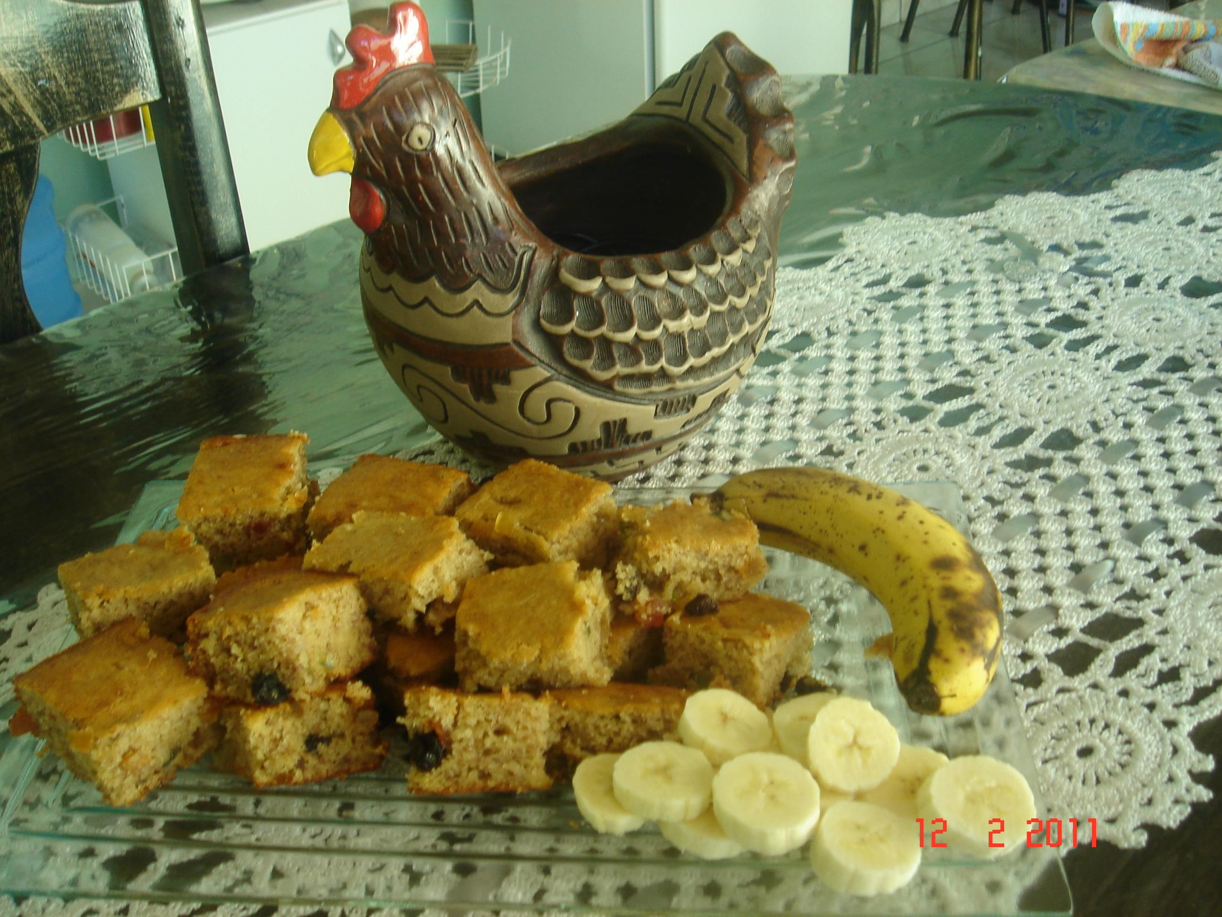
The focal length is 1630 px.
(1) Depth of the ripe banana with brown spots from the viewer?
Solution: The ripe banana with brown spots is at a depth of 57.6 cm.
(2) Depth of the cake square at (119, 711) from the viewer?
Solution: The cake square at (119, 711) is at a depth of 53.0 cm.
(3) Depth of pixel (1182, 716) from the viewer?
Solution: Pixel (1182, 716) is at a depth of 56.2 cm.
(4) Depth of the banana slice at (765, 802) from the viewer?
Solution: The banana slice at (765, 802) is at a depth of 49.7 cm.
